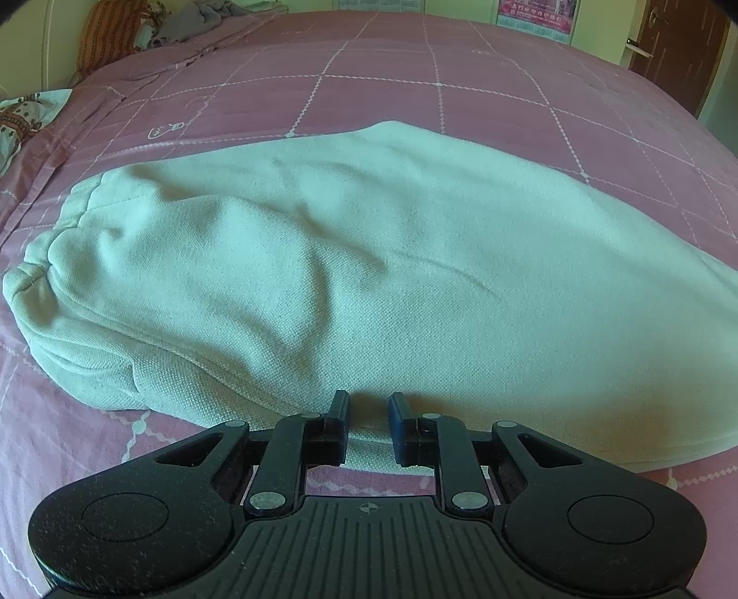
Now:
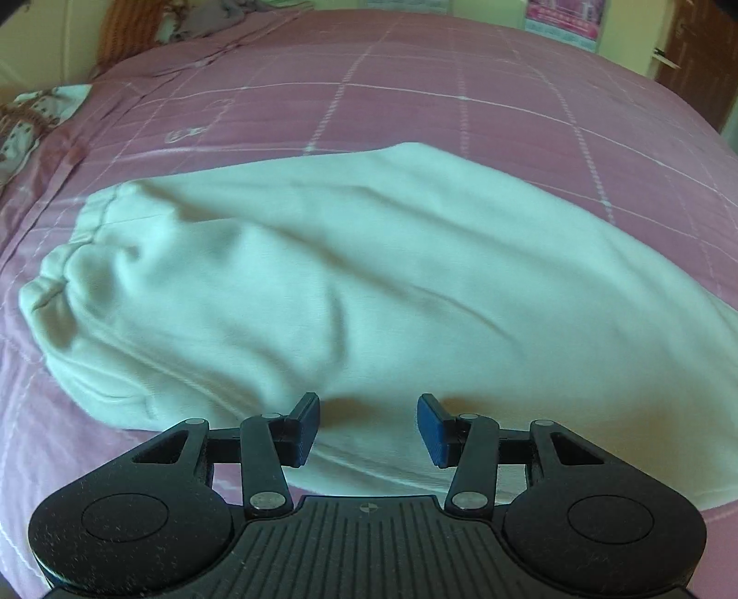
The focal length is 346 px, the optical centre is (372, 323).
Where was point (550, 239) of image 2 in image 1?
[531, 205]
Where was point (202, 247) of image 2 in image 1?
[185, 223]
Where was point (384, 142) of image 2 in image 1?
[362, 125]
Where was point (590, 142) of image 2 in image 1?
[566, 120]
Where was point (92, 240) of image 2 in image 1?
[76, 225]
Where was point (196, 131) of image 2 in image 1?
[178, 126]
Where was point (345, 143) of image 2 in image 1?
[323, 128]
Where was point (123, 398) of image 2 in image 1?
[105, 369]
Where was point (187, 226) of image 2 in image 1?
[170, 205]
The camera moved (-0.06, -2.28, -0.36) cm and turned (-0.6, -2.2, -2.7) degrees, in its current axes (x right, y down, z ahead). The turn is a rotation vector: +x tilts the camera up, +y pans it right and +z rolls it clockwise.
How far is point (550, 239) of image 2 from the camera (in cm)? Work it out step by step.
In image 1: (531, 205)
Lens distortion: too large to triangulate
Depth by eye ≈ 22.8 cm
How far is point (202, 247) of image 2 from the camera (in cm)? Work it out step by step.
In image 1: (185, 223)
Lens distortion: too large to triangulate
Depth by eye ≈ 20.0 cm
